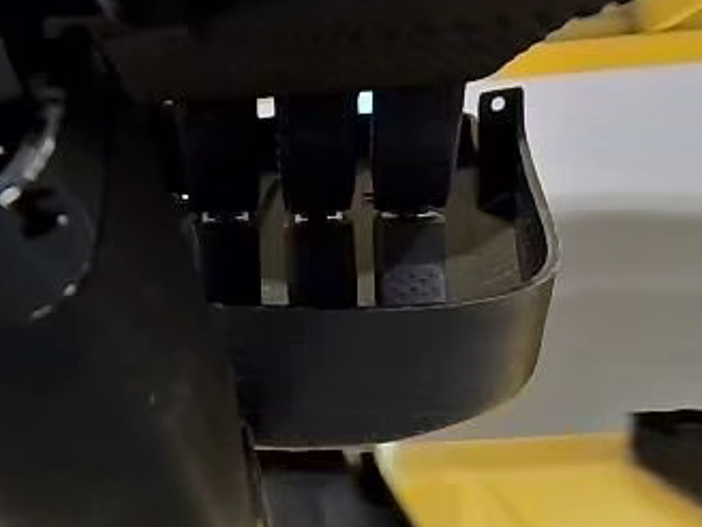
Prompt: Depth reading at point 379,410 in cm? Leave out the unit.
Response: 9.8

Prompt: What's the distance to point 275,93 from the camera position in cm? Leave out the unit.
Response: 7.8

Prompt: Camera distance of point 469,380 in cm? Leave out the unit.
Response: 10.2

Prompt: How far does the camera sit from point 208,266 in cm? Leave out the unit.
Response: 12.3

